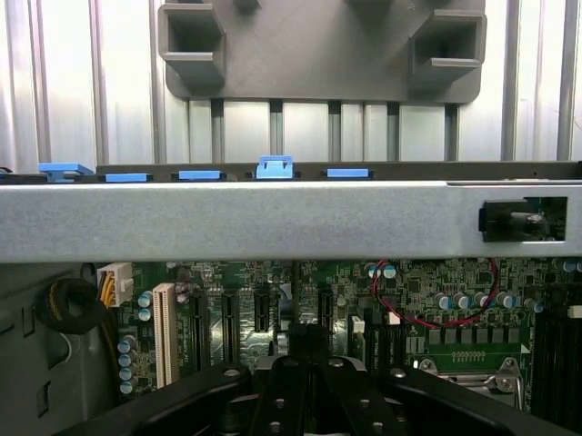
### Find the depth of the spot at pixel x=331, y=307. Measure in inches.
From where the picture was taken, the spot at pixel x=331, y=307 is about 9.1 in away.

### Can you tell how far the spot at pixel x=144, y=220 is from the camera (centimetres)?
The camera is separated from the spot at pixel x=144, y=220 by 7.6 cm.

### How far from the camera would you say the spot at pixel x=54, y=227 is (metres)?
The spot at pixel x=54, y=227 has a depth from the camera of 0.076 m.

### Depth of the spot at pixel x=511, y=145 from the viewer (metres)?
The estimated depth of the spot at pixel x=511, y=145 from the camera is 0.245 m.

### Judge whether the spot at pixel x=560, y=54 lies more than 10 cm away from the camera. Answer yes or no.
yes

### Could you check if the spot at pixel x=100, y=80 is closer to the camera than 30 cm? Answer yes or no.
yes

